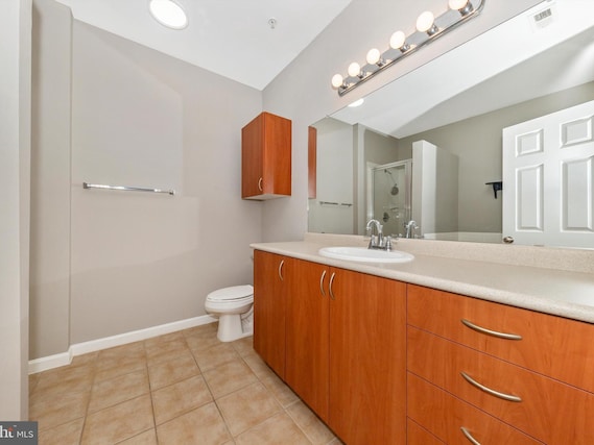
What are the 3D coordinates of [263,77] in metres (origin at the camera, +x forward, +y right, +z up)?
(2.41, -0.35, 1.55)

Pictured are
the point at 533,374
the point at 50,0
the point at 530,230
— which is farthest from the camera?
the point at 50,0

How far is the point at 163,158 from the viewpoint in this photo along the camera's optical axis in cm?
206

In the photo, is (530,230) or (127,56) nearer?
(530,230)

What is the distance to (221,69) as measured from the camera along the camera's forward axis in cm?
227

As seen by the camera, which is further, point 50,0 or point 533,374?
point 50,0

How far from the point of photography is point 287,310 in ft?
4.20

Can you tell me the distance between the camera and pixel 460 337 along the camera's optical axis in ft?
2.03

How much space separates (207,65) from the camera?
2.22 metres

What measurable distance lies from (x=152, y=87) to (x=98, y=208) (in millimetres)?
1159

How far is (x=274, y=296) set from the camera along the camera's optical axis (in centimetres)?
141

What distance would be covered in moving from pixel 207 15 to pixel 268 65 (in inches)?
26.1

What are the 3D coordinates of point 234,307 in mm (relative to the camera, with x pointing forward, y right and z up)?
(1847, -510, -700)

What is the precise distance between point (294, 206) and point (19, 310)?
172 centimetres

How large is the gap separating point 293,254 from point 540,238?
102 cm

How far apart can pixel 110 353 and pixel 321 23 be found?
10.0ft

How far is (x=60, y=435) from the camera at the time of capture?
110 cm

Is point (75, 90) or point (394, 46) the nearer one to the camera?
point (394, 46)

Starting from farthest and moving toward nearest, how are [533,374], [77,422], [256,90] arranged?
[256,90] > [77,422] > [533,374]

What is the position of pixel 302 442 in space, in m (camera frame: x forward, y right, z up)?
(1.06, 0.03, -1.03)

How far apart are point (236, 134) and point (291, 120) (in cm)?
67

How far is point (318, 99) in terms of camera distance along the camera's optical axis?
1872 mm

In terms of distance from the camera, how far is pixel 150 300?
6.67 ft
